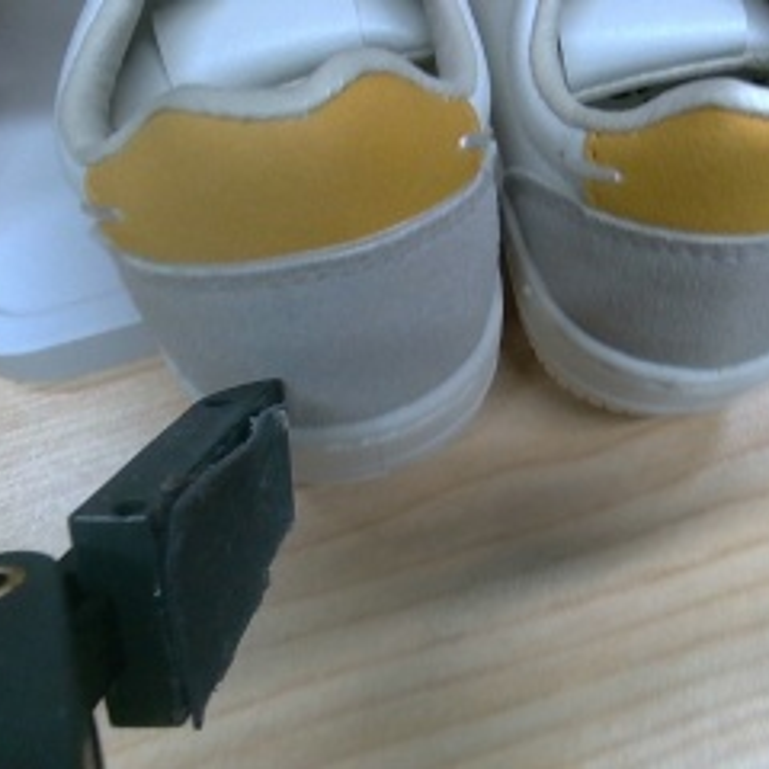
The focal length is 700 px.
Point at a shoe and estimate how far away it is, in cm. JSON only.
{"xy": [277, 145], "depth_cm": 7.4}
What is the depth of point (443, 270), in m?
0.097
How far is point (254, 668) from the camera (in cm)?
12.8
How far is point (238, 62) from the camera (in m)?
0.105
